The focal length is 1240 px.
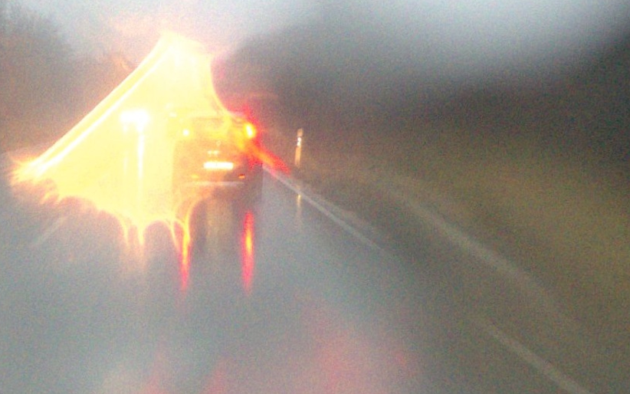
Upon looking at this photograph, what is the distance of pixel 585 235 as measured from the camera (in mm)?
17569

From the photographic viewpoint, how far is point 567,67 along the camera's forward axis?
86.4 feet

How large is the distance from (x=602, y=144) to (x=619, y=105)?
2.74ft

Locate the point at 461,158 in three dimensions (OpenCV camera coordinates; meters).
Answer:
(3.53, -0.90, 30.43)

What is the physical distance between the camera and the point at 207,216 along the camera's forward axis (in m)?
21.8

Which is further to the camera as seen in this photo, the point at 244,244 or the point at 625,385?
the point at 244,244

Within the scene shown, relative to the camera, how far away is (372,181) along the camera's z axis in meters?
25.1

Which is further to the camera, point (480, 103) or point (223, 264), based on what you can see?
point (480, 103)

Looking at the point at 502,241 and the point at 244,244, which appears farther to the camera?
the point at 244,244

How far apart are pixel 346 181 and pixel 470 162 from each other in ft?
24.0

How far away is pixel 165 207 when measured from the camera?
852 inches

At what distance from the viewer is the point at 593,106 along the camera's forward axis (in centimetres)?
2411

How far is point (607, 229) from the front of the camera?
62.5ft

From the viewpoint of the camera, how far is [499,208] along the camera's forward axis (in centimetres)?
2133

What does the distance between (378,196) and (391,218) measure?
3.99m

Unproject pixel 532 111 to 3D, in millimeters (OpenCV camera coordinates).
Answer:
(4807, -1833, 27956)

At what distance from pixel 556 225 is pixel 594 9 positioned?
334 inches

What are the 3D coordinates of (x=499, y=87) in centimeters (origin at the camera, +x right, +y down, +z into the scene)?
(491, -282, 3346)

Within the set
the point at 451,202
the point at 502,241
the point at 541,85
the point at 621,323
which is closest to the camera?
the point at 621,323

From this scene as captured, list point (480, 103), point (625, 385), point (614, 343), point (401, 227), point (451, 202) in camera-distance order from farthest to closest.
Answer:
point (480, 103) > point (451, 202) > point (401, 227) > point (614, 343) > point (625, 385)

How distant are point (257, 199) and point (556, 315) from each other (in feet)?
41.0

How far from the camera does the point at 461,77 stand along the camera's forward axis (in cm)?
3017

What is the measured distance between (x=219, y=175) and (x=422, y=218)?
558 centimetres
